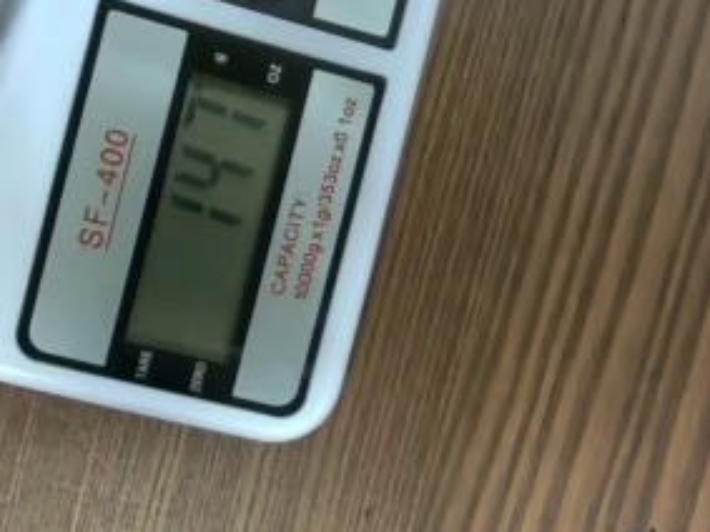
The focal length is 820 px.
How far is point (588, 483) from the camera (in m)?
0.174
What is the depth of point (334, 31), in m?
0.154
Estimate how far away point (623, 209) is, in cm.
17.2
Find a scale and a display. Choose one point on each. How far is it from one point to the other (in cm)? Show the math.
Scale: pixel (63, 212), depth ~ 15.0 cm
Display: pixel (196, 279), depth ~ 15.4 cm
Difference in the image plane ~ 2.7 cm
Depth difference = 15.4 - 15.0 = 0.4 cm
Total distance = sqrt(difference in the image plane**2 + depth difference**2) = sqrt(2.7**2 + 0.4**2) = 2.7 cm
